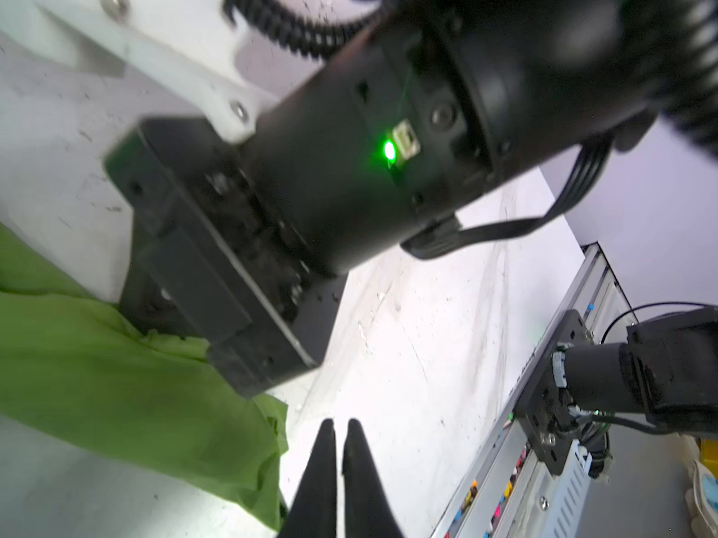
### distance from camera to the napkin seen at 84,372 (millimeters)? Answer in a sentence.
It's 120 millimetres away.

### distance from camera to the spot at 454,147 (millimeters)? Answer in a sentence.
It's 74 millimetres away.

### distance from camera to the spot at 75,431 (millimeters)? Answer in a sentence.
It's 116 millimetres away.

